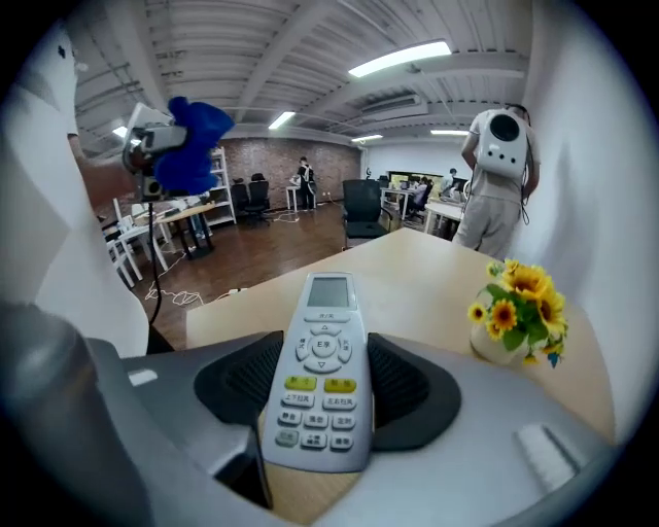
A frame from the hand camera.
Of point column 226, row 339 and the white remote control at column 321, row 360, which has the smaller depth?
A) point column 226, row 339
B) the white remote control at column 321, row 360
B
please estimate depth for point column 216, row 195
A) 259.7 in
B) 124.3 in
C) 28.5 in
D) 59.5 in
B
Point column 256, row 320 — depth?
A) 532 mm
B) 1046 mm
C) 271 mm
C
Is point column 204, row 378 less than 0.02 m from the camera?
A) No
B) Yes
A
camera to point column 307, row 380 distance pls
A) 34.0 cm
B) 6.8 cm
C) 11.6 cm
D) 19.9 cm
B
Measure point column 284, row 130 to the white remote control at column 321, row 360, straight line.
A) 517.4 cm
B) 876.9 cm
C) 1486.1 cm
A
